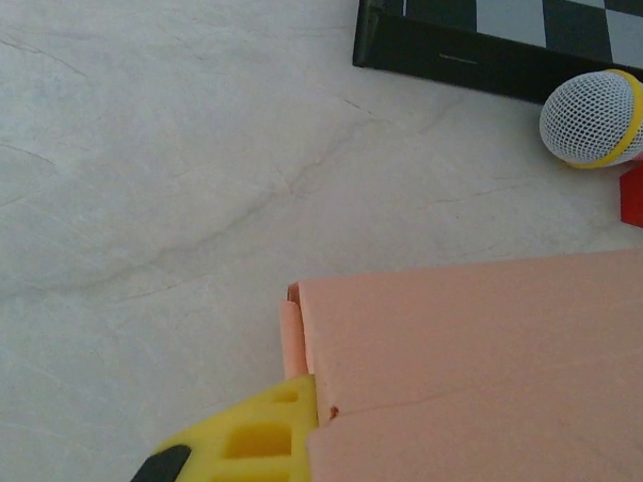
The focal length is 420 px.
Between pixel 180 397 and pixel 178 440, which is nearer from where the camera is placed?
pixel 178 440

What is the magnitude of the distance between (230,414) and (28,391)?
14.7 centimetres

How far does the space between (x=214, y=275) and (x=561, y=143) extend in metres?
0.20

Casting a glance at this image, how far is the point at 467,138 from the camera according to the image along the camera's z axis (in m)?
0.25

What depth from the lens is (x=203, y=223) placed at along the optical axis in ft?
0.67

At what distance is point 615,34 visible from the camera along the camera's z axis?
23.7 centimetres

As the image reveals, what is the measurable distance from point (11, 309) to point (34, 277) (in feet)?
0.05

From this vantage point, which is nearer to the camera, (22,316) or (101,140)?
(22,316)

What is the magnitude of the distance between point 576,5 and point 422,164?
0.424ft

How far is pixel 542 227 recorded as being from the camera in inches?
9.19

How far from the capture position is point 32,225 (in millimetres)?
193

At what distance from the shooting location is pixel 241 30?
0.820 ft

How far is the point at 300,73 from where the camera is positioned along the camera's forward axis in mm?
245

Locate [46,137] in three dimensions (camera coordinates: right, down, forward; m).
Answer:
(-0.139, -0.052, 0.208)

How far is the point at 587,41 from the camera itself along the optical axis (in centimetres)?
23.1

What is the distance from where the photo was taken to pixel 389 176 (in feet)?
0.76

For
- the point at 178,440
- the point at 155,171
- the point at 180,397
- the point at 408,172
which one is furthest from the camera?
the point at 408,172

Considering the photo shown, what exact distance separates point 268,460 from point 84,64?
243 mm

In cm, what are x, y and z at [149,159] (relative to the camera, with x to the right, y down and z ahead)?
(-8.8, -4.2, 21.3)

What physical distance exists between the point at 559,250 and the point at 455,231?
6.0cm

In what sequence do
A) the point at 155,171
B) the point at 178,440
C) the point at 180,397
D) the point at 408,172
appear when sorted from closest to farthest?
the point at 178,440
the point at 180,397
the point at 155,171
the point at 408,172

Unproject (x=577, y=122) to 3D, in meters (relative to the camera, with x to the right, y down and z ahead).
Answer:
(0.133, -0.062, 0.217)

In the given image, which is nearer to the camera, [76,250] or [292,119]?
[76,250]
